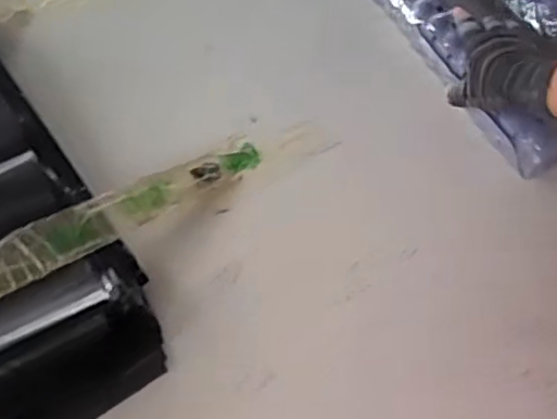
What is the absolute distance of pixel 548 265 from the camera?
627 millimetres

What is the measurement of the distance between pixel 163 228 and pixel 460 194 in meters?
0.30

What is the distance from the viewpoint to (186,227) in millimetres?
644

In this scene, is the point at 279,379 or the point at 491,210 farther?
the point at 491,210

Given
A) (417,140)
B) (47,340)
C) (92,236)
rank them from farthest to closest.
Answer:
(417,140) → (92,236) → (47,340)

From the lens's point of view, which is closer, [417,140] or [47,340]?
[47,340]

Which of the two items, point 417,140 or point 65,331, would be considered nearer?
point 65,331

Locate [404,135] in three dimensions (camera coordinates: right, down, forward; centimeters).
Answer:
(14.0, -8.2, 70.4)

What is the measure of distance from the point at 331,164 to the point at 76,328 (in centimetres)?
29.3

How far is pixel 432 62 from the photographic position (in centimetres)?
72.2

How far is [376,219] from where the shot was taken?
653mm

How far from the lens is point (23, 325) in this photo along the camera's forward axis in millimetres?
566

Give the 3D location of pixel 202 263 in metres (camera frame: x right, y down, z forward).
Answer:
(-0.071, 0.050, 0.631)

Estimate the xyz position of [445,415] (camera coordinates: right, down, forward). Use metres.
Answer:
(0.146, 0.179, 0.563)

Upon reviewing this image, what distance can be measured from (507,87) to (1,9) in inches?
22.98

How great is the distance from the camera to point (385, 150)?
0.69 metres

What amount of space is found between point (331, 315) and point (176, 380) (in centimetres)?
14.8

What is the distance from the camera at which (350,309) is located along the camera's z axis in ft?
2.01

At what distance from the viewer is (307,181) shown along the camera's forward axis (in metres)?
0.68

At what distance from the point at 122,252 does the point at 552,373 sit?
412mm

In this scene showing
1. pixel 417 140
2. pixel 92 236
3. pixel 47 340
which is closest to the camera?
pixel 47 340

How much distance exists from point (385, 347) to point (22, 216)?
1.173ft

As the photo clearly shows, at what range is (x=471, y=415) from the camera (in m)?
0.56
